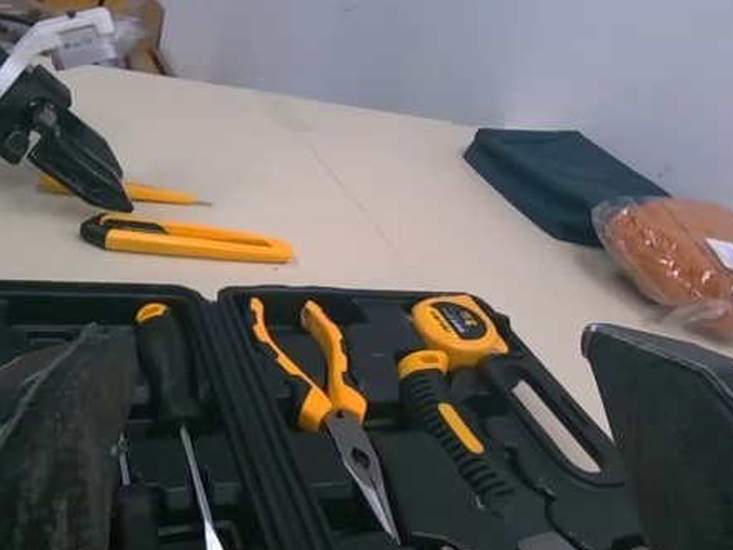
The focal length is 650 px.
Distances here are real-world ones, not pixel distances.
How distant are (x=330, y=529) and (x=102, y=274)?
0.736 feet

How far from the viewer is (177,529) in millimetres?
239

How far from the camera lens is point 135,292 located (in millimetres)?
338

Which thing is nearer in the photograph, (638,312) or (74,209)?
(74,209)

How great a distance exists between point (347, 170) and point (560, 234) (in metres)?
0.23

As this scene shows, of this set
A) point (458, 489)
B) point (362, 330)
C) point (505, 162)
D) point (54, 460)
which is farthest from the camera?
point (505, 162)

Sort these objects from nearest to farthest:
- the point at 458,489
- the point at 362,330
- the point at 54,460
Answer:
the point at 54,460
the point at 458,489
the point at 362,330

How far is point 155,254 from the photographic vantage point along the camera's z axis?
42.6 cm

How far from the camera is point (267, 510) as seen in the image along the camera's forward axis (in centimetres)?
25.0

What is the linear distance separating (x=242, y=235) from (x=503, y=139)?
1.542ft

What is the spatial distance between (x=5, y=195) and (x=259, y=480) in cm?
29.4

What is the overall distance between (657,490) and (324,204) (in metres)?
0.51

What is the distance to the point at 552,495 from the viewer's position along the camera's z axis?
308 millimetres

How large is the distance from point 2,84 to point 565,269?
48.0cm

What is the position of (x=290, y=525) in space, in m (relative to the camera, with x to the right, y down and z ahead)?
(-0.029, 0.095, 0.248)

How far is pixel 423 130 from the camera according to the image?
882mm

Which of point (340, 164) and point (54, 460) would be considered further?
point (340, 164)

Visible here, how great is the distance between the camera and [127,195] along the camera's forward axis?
0.45 metres

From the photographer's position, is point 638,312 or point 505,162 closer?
point 638,312

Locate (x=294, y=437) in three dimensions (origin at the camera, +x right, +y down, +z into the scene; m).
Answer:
(-0.033, 0.072, 0.290)

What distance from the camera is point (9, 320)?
0.31 meters

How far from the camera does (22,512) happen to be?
0.195ft

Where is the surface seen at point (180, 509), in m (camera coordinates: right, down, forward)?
(-0.071, 0.089, 0.246)
